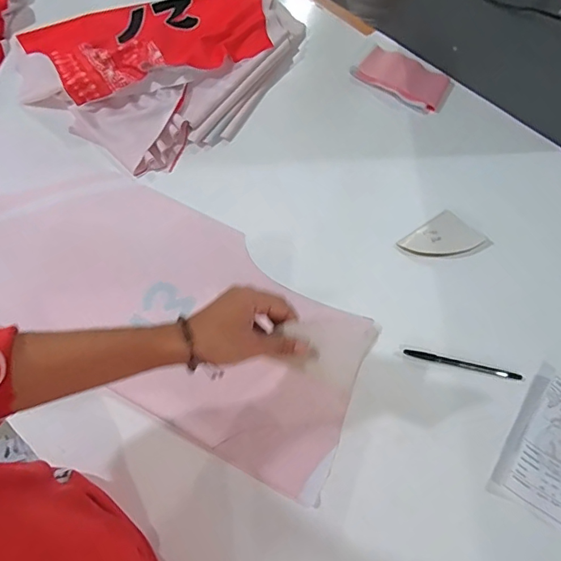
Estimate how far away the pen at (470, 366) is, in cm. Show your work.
Opposite edges: (402, 351), (523, 378)
True size across the view ≈ 15.7 cm
Size in pixels = √((523 - 402)² + (378 - 351)²) = 124 px
Focal length ≈ 450 px
Depth = focal length × true size / size in pixels = 450 × 15.7 / 124 = 57.0 cm
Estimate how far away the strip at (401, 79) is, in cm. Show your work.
Opposite edges: (363, 59), (445, 100)
True size across the view ≈ 14.6 cm
Size in pixels = √((445 - 363)² + (100 - 59)²) = 92 px
Depth = focal length × true size / size in pixels = 450 × 14.6 / 92 = 71.4 cm
